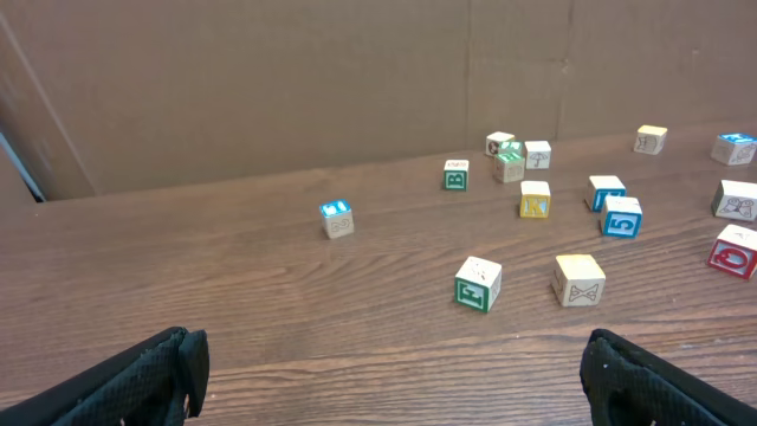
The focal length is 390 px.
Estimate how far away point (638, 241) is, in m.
0.377
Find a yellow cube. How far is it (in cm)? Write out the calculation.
Position in the image: (535, 189)
Edge pixels: (535, 181), (535, 217)
Size in pixels = 217 − 181 = 36 px
Real size ≈ 4.0 cm
Distance from the camera = focal length × real size ÷ size in pixels = 390 × 4.0 ÷ 36 = 43.3 cm
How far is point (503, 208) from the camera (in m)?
0.457
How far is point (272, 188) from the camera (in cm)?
57.8
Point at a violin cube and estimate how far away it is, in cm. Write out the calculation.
Position in the image: (735, 200)
Edge pixels: (732, 217), (737, 181)
Size in pixels = √((737 − 732)² + (217 − 181)²) = 36 px
Real size ≈ 3.8 cm
Distance from the camera = focal length × real size ÷ size in pixels = 390 × 3.8 ÷ 36 = 41.2 cm
